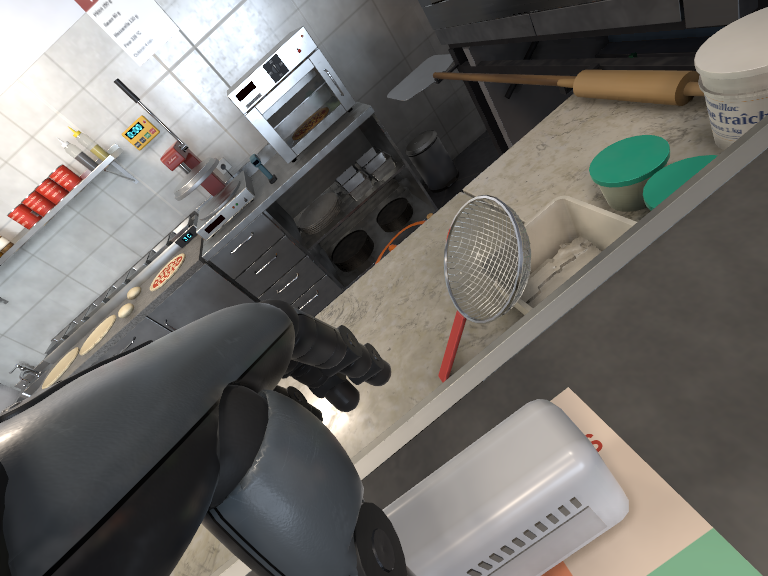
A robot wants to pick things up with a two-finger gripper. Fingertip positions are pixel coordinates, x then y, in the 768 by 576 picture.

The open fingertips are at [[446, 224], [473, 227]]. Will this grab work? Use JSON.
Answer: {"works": false, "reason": "slips"}

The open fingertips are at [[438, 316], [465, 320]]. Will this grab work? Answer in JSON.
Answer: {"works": false, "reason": "finger_hits_object"}

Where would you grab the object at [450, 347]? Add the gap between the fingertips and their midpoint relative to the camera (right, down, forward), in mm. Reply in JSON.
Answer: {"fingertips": [[447, 304], [474, 308]], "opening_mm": 50, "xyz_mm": [117, 28, 584]}

